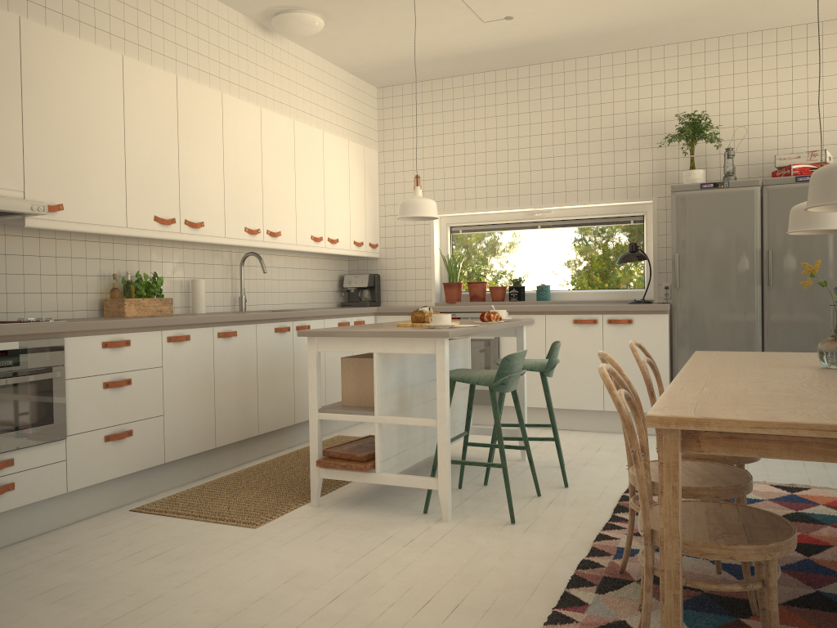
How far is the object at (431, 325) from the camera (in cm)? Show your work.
Opposite edges: (396, 324), (458, 325)
Actual size: about 32.3 cm
Size in the image = sqrt((458 - 396)^2 + (325 - 324)^2) = 62 px
Focal length: about 720 px
Depth = focal length * actual size / size in the image = 720 * 32.3 / 62 = 375.1 cm
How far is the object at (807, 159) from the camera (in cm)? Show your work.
Opposite edges: (775, 161), (832, 155)
Actual size: about 38.8 cm
Size in the image = sqrt((832 - 775)^2 + (161 - 155)^2) = 57 px
Depth = focal length * actual size / size in the image = 720 * 38.8 / 57 = 490.1 cm
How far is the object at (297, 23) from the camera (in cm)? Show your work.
Opposite edges: (271, 23), (324, 23)
Actual size: about 35.7 cm
Size in the image = 324 - 271 = 53 px
Depth = focal length * actual size / size in the image = 720 * 35.7 / 53 = 485.0 cm
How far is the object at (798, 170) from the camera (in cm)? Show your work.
Opposite edges: (772, 172), (816, 169)
Actual size: about 30.3 cm
Size in the image = sqrt((816 - 772)^2 + (172 - 169)^2) = 44 px
Depth = focal length * actual size / size in the image = 720 * 30.3 / 44 = 495.8 cm
